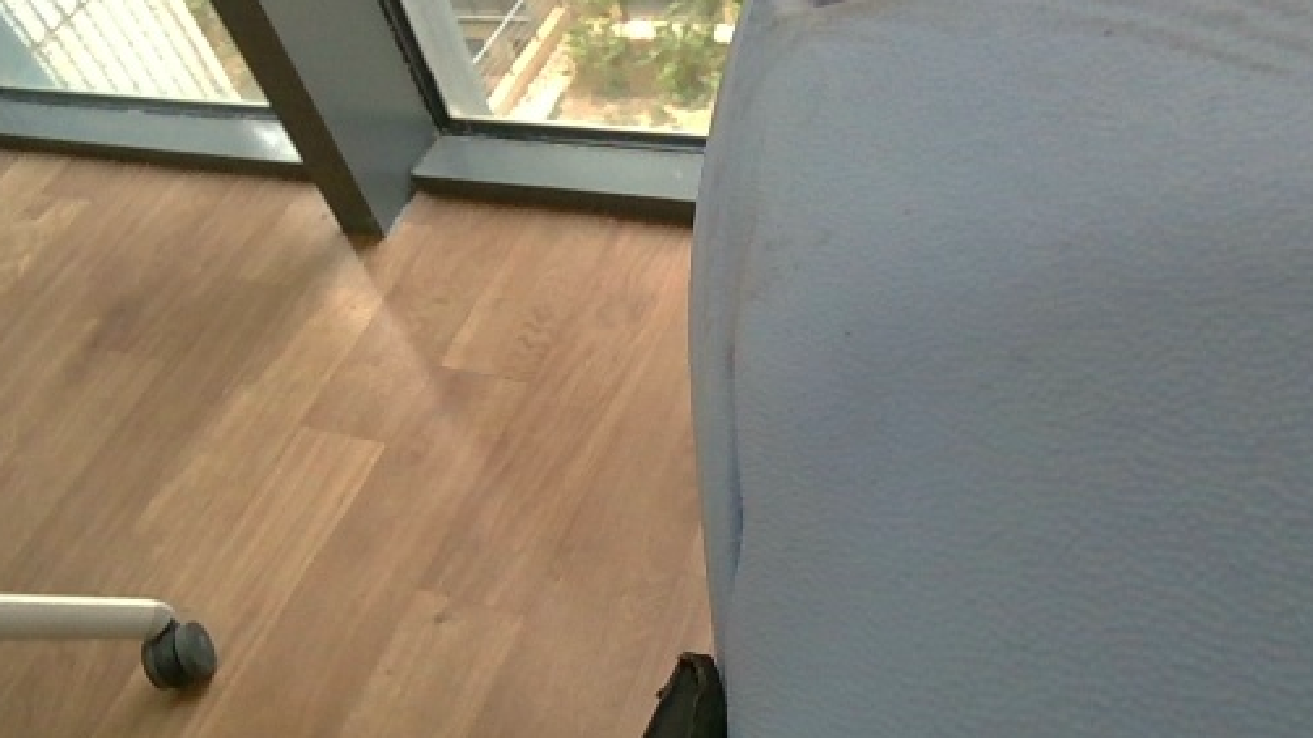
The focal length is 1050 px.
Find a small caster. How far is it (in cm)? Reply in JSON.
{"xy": [179, 658], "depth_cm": 84.5}
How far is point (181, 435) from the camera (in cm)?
105.9
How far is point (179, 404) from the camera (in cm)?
109.3
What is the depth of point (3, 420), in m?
1.14
